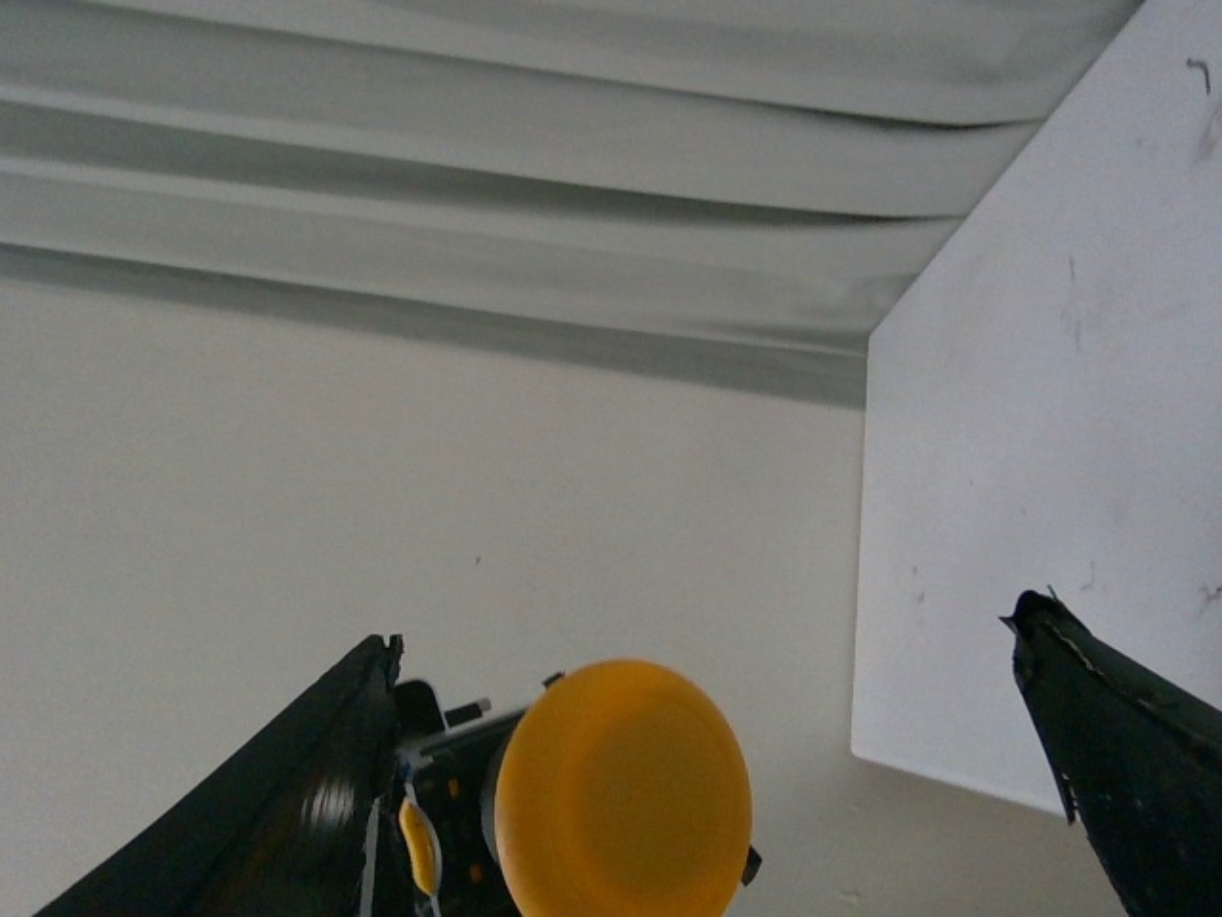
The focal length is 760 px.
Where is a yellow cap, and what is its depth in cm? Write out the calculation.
Pixel: (621, 788)
Edges: (497, 789), (747, 789)
Apparent size = 747 - 497 = 250 px
Actual size ≈ 3.3 cm
Distance from the camera = focal length * actual size / apparent size = 760 * 3.3 / 250 = 10.0 cm
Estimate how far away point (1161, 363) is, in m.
0.413
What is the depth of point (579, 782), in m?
0.097
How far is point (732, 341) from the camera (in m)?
0.902
